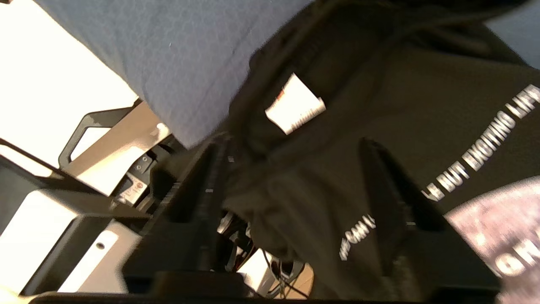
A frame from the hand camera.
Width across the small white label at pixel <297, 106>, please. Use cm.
3.0

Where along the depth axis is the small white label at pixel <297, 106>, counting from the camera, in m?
0.172

